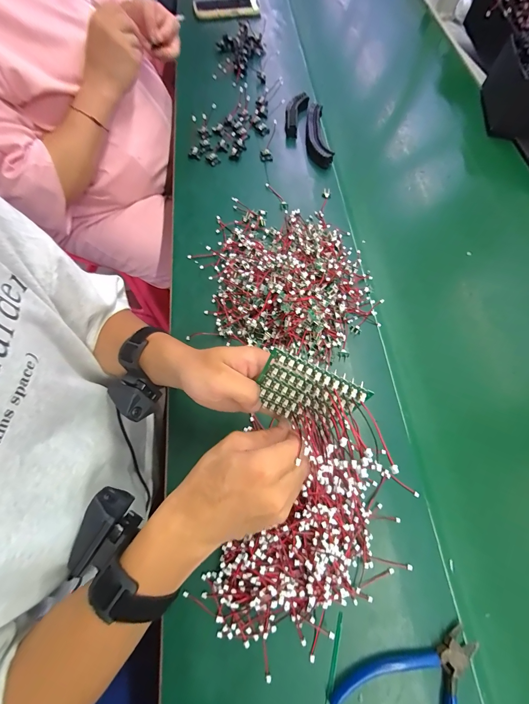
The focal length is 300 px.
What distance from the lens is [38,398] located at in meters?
0.233

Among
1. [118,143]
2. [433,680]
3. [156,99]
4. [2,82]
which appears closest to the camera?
[433,680]

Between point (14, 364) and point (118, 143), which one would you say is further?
point (118, 143)

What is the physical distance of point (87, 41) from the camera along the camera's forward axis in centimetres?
48.0

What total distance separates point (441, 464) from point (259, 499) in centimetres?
38.0

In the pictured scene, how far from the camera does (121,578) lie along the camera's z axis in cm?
21.4

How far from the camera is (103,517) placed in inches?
9.42

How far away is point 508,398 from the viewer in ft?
1.547

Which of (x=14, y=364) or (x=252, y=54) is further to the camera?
(x=252, y=54)

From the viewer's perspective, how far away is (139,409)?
309 mm

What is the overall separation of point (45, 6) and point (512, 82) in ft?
2.823

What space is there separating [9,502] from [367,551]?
32.7cm

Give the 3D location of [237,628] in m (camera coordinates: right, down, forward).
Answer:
(-0.027, 0.272, 0.292)

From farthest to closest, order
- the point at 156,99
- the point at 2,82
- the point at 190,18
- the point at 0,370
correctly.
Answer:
the point at 190,18, the point at 156,99, the point at 2,82, the point at 0,370

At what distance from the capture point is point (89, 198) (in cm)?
62.1

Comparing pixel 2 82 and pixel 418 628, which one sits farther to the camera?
pixel 2 82

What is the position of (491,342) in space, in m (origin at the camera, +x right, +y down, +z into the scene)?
(0.412, -0.017, 0.537)

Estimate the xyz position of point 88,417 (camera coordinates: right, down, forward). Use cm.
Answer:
(-18.4, 6.9, 31.0)

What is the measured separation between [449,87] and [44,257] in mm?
1091

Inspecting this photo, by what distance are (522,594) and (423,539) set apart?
187mm

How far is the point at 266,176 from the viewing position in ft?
1.821

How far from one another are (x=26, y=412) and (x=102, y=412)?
0.386 ft

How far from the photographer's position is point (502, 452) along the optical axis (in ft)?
1.432
